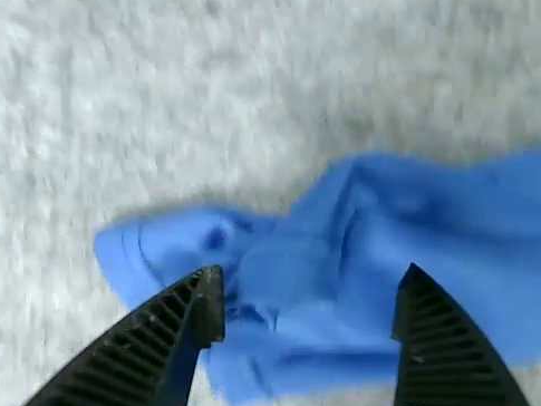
estimated depth of pixel (459, 189): 0.153 m
pixel (436, 116) depth value: 0.154 m
pixel (459, 189) / pixel (35, 189) distance: 0.131 m
dist pixel (81, 129) to pixel (337, 74): 0.078 m
